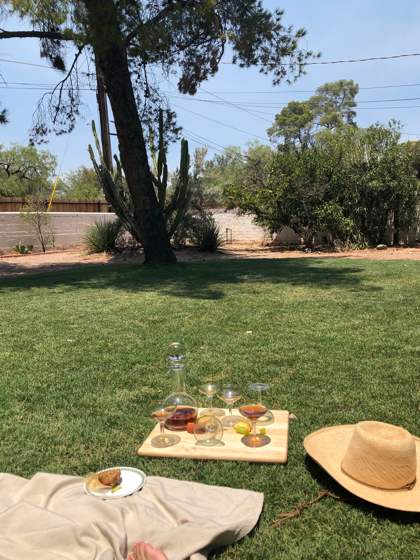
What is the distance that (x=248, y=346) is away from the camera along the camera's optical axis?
4306 mm

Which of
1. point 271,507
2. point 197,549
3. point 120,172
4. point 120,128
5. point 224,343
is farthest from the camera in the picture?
point 120,172

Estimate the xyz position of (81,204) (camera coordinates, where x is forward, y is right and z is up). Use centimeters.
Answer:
(1862, -551, 324)

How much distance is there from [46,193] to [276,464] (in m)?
39.6

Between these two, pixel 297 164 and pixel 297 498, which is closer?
pixel 297 498

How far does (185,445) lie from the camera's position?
101 inches

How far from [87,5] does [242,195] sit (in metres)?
8.21

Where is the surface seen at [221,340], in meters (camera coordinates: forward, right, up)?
(4.49, 0.11, -0.63)

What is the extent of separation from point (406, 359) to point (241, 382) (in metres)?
1.51

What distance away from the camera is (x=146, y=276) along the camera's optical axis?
881 centimetres

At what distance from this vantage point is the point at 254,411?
256cm

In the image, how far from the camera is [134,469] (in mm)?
2281

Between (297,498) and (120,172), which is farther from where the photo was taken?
(120,172)

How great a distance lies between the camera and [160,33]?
8.59 m

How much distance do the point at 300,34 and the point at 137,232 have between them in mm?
6182

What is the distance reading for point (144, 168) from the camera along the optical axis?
10.2 metres

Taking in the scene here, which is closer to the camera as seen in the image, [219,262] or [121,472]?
[121,472]

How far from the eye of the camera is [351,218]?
50.9ft

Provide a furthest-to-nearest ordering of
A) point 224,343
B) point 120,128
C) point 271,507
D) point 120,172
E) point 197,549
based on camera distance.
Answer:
1. point 120,172
2. point 120,128
3. point 224,343
4. point 271,507
5. point 197,549

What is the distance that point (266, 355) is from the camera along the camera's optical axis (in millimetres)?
4040

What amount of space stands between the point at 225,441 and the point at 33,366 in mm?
2106

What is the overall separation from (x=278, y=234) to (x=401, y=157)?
5016 mm

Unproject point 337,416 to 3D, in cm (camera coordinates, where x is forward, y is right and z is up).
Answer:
(289, 85, -91)
